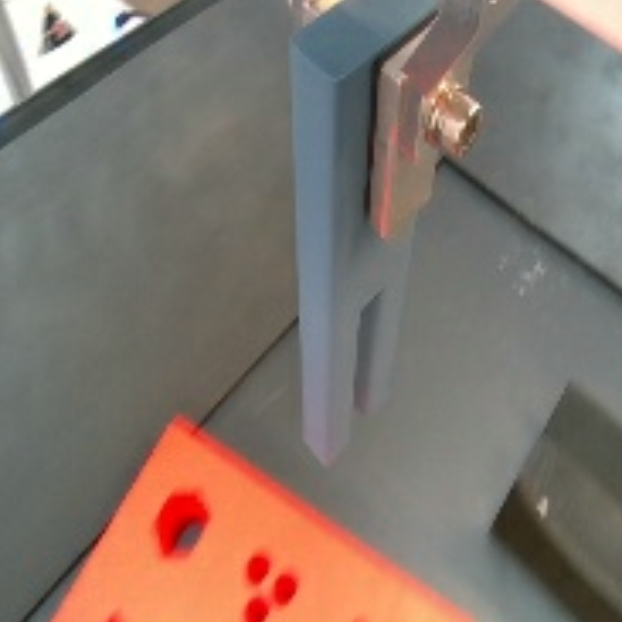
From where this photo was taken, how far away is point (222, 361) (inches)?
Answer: 17.6 in
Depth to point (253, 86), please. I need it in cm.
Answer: 45.3 cm
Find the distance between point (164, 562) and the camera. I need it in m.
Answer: 0.349 m
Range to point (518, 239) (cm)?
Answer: 52.5 cm
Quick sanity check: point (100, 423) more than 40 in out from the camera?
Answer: nope
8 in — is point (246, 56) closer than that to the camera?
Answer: nope
